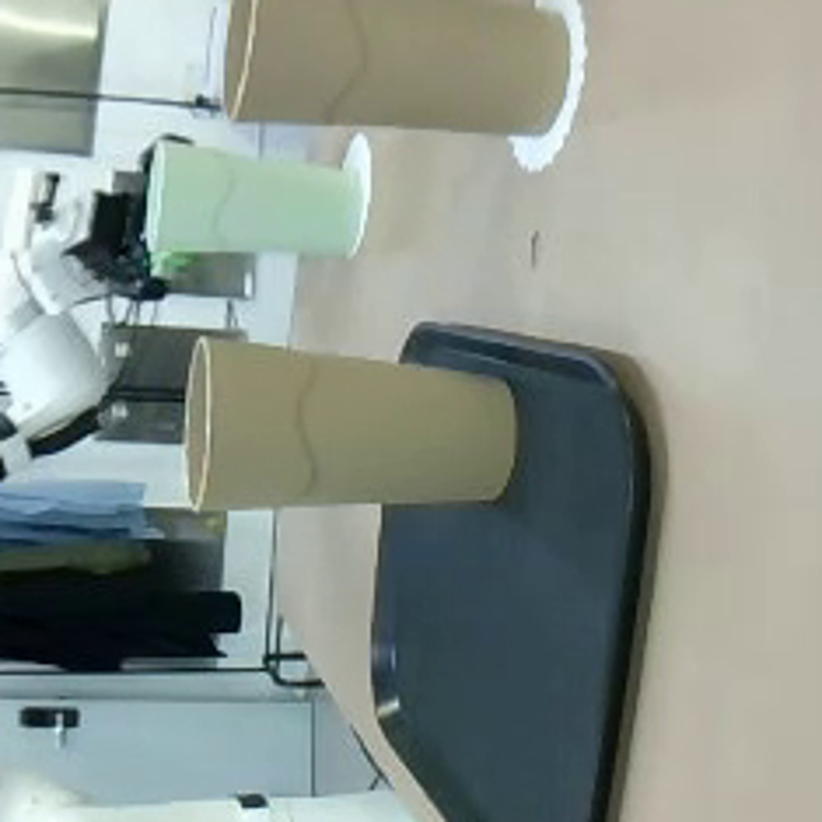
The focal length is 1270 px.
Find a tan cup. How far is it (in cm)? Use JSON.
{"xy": [292, 424], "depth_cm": 58.8}
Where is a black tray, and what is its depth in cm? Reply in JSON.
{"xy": [501, 599], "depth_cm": 63.8}
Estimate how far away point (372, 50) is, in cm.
54.2
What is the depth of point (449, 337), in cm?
69.8
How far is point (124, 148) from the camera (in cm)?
407.1
